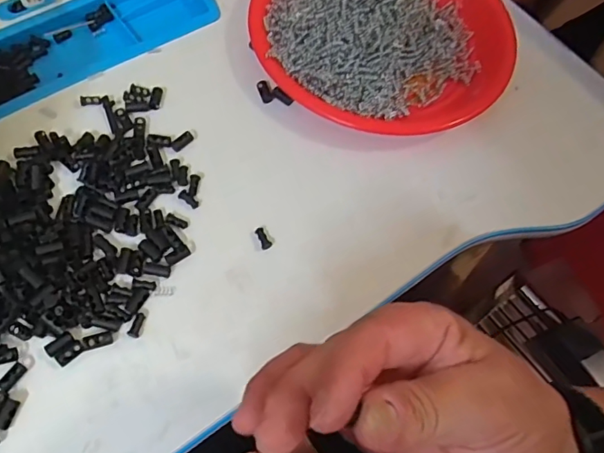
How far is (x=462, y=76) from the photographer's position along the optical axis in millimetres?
444

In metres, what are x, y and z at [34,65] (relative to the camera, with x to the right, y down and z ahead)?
(-0.238, -0.143, 0.423)

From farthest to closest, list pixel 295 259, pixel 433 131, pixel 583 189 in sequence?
pixel 583 189 > pixel 433 131 > pixel 295 259

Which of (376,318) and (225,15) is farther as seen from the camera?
(225,15)

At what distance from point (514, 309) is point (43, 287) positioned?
0.787 meters

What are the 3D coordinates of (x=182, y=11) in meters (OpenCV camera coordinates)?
(-0.114, -0.202, 0.460)

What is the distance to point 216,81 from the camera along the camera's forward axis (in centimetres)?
42.2

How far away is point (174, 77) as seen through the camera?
41.7 cm

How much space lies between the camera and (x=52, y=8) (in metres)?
0.446

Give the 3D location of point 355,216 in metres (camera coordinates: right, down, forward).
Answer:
(0.040, -0.007, 0.382)

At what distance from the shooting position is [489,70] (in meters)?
0.442

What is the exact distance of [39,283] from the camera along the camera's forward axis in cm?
31.1

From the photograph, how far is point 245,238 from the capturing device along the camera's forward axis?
0.358m

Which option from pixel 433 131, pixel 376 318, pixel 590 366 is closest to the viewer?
pixel 376 318

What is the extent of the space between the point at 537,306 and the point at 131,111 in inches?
30.70

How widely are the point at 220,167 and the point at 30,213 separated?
0.460ft

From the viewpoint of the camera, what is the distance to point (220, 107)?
0.410 m

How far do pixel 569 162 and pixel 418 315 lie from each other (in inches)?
18.94

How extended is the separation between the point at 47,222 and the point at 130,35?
0.681ft

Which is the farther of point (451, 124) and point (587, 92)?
point (587, 92)

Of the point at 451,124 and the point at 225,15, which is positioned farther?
the point at 225,15

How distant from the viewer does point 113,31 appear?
449mm

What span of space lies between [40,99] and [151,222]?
15.7 centimetres
